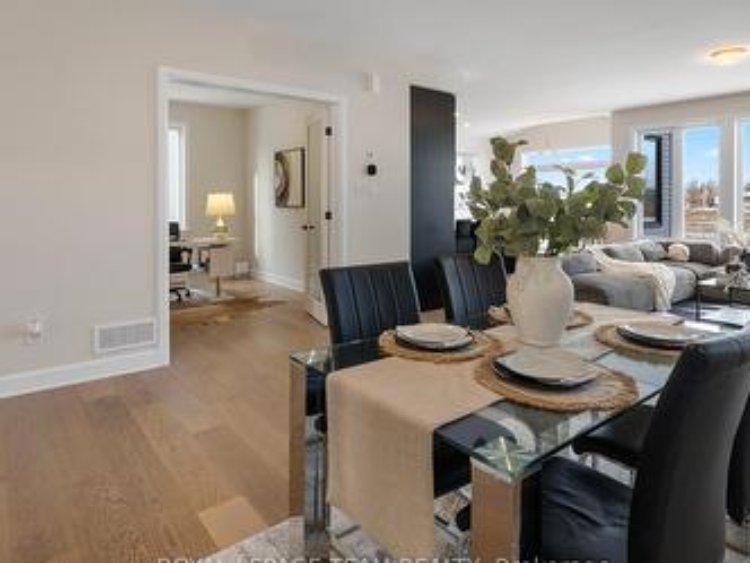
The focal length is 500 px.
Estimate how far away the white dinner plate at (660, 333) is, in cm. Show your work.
Opposite edges: (616, 330), (717, 332)
True size ≈ 33.7 cm
Size in pixels = √((717 − 616)² + (332 − 330)²) = 101 px
Distance from the camera = focal length × true size ÷ size in pixels = 500 × 33.7 ÷ 101 = 166.8 cm
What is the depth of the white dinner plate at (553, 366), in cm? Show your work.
Opposite edges: (493, 366), (600, 371)
True size ≈ 28.5 cm
Size in pixels = √((600 − 493)² + (371 − 366)²) = 107 px
Distance from the camera = focal length × true size ÷ size in pixels = 500 × 28.5 ÷ 107 = 133.2 cm
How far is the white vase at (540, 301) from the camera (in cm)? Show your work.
Opposite edges: (540, 255), (540, 347)
True size ≈ 28.2 cm
Size in pixels = 347 − 255 = 92 px
Distance from the camera = focal length × true size ÷ size in pixels = 500 × 28.2 ÷ 92 = 153.3 cm
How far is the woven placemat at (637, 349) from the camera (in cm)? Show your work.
Opposite edges: (595, 330), (673, 358)
True size ≈ 27.1 cm
Size in pixels = √((673 − 595)² + (358 − 330)²) = 83 px
Distance from the camera = focal length × true size ÷ size in pixels = 500 × 27.1 ÷ 83 = 163.3 cm
